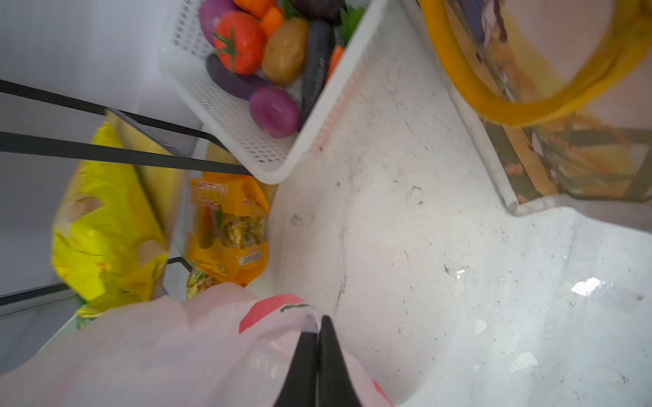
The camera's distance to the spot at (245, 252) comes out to 36.6 centimeters.
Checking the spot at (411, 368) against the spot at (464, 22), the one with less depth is the spot at (464, 22).
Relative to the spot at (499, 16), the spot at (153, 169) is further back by 12.1 centimeters.
